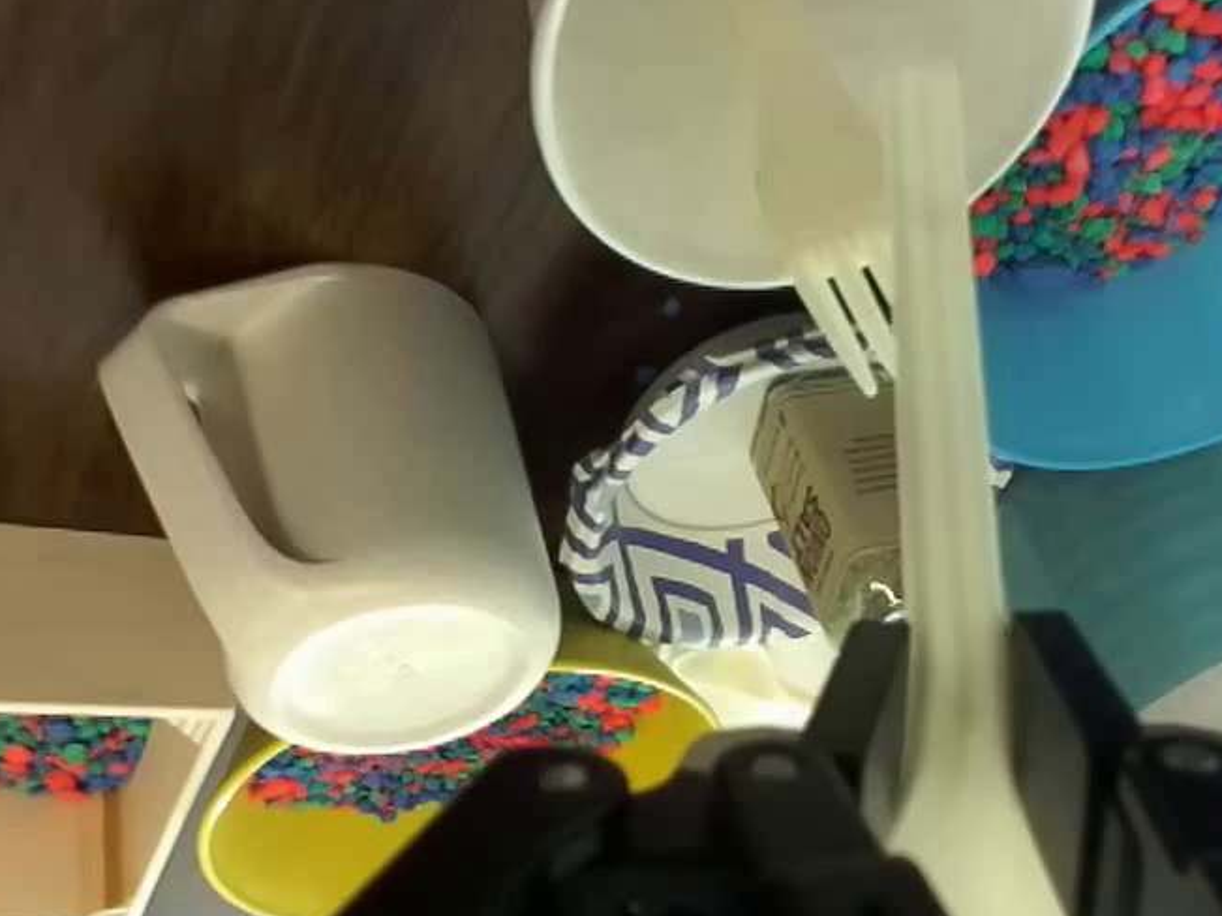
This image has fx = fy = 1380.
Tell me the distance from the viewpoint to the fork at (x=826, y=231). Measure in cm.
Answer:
23.2 centimetres
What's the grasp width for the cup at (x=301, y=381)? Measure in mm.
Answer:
88 millimetres
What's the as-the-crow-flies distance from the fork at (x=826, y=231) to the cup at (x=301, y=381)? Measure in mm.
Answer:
159 millimetres
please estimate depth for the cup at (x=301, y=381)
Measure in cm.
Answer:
33.6 centimetres
